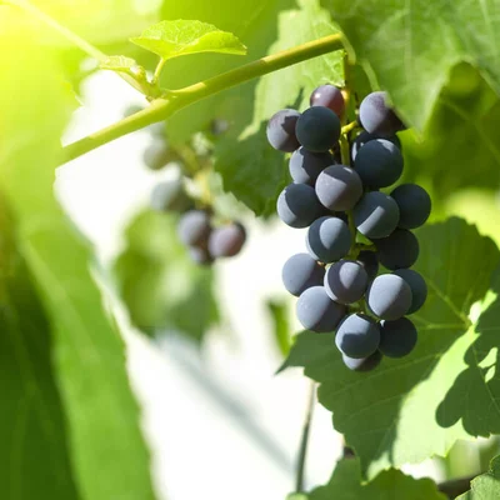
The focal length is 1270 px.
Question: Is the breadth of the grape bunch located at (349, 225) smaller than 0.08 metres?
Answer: Yep.

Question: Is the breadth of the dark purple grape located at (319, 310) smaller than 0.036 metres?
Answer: Yep.

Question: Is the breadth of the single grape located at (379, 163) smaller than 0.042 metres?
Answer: Yep.

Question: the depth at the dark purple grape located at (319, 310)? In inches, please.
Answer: 18 inches.

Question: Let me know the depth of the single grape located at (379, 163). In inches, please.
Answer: 18 inches.

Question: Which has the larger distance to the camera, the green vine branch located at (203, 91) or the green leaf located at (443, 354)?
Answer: The green leaf.

